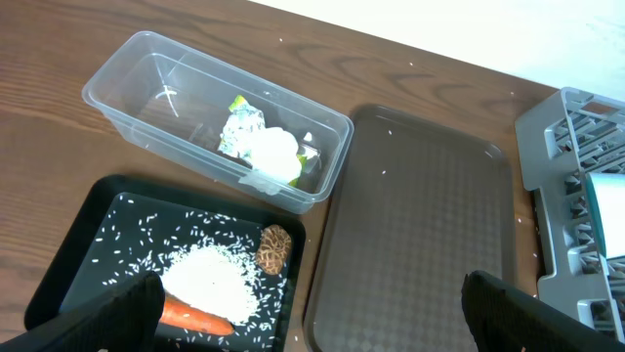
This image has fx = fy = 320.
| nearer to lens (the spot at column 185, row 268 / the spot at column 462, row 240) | The spot at column 185, row 268. |
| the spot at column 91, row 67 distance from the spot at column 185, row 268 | 35.6cm. |
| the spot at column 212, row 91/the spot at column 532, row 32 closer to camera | The spot at column 212, row 91. |
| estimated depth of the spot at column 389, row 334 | 41.8cm. |
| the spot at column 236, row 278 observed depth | 40.8cm. |
